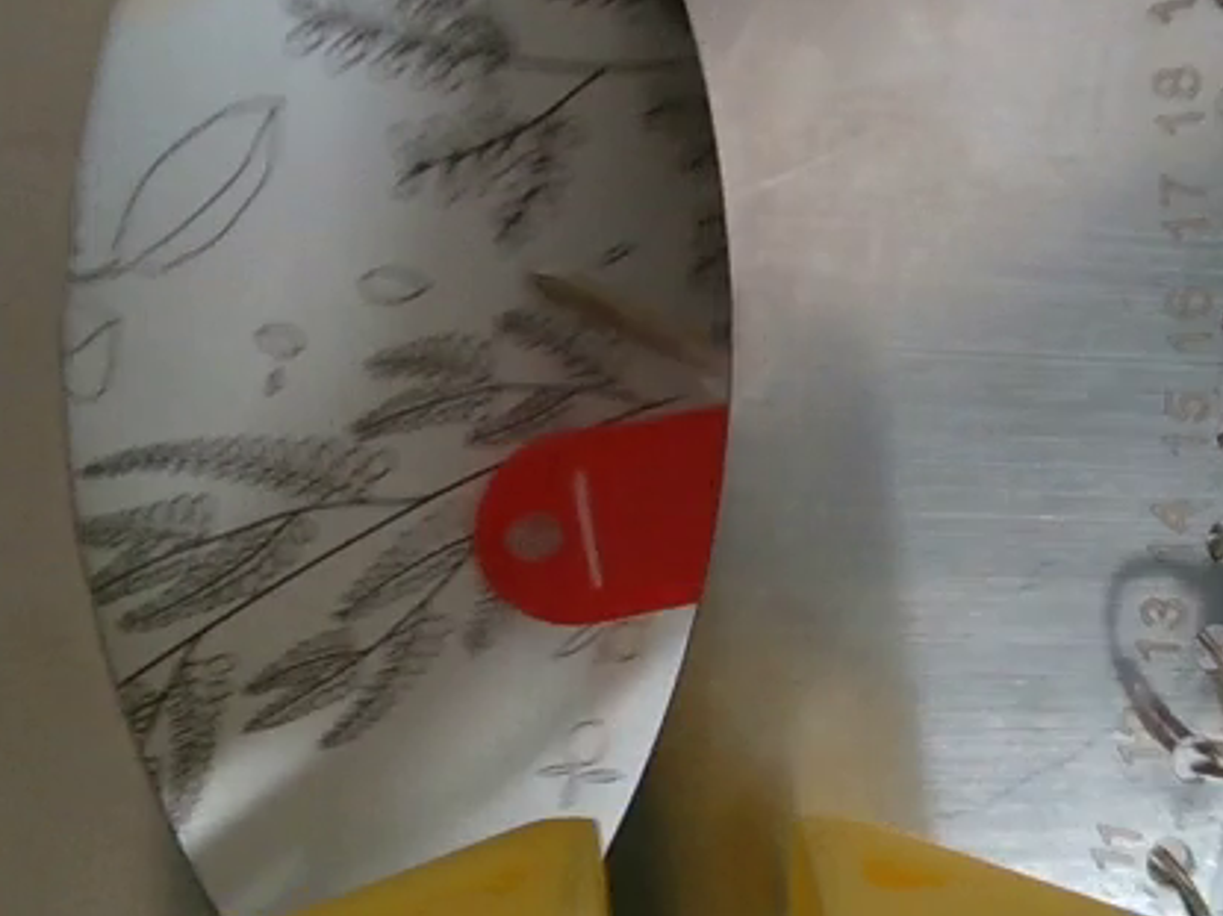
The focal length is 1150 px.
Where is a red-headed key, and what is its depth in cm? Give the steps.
Position in the image: (593, 531)
Opposite edges: (592, 427), (624, 616)
Size in pixels = sqrt((624 - 592)**2 + (616 - 427)**2) = 192 px
Real size ~ 2.2 cm
Depth = focal length * real size / size in pixels = 1150 * 2.2 / 192 = 13.2 cm
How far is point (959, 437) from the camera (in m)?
0.10
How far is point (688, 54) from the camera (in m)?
0.14
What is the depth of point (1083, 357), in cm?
10.5
